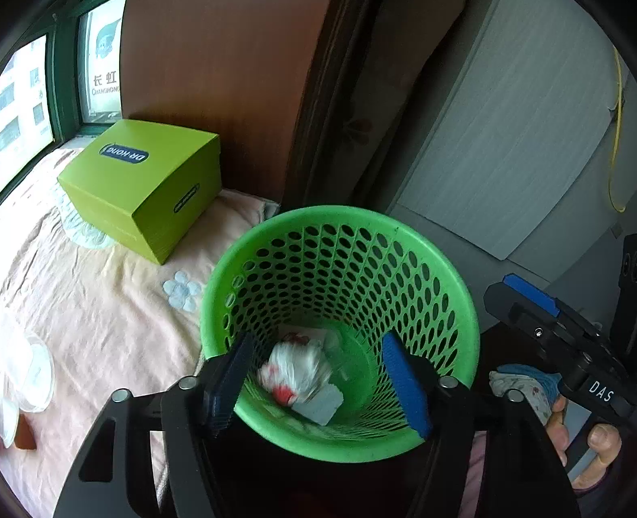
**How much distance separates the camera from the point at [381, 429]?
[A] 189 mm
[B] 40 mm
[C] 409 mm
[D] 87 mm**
A

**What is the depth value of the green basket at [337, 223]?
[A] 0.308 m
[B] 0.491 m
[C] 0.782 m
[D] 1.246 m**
A

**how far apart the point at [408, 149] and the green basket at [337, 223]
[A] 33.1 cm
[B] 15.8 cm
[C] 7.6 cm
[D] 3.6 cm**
A

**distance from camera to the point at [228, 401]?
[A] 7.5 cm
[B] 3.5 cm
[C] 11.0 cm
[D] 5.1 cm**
A

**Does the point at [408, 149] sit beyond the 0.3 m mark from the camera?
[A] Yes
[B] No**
A

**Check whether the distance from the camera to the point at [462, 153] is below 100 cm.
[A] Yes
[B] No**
A

